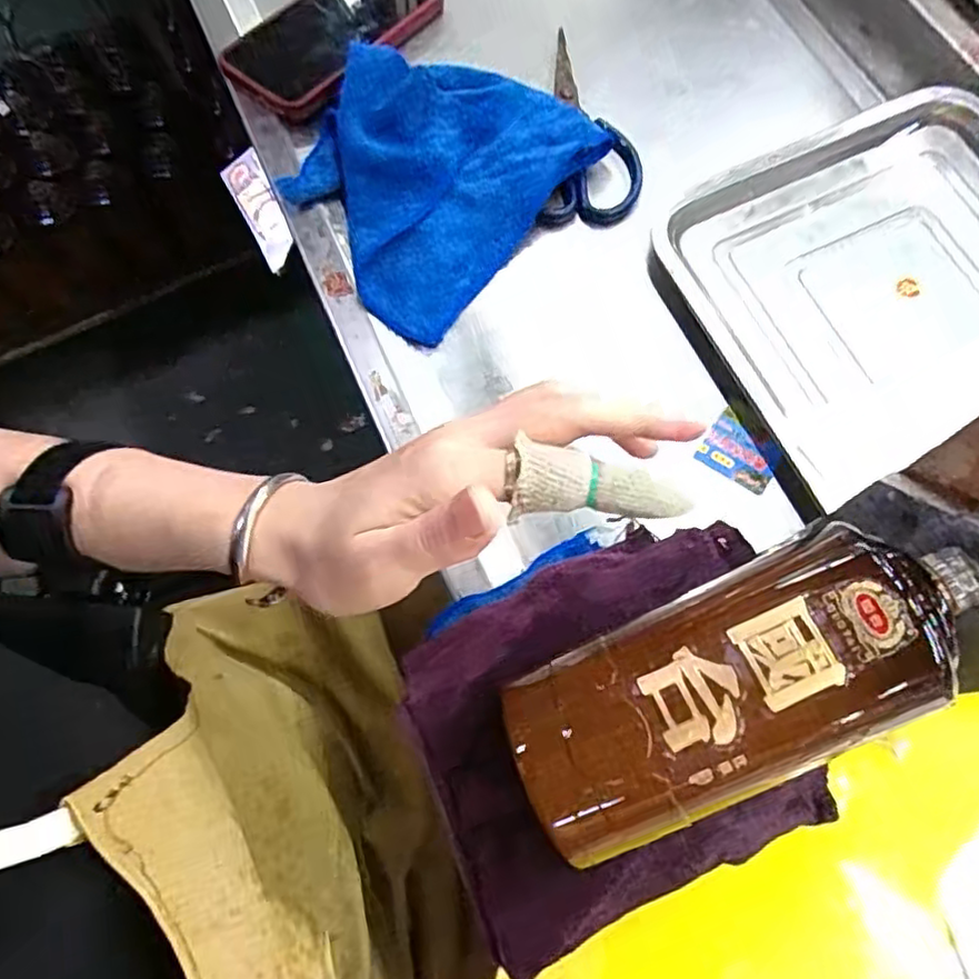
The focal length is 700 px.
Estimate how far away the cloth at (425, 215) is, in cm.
46.8
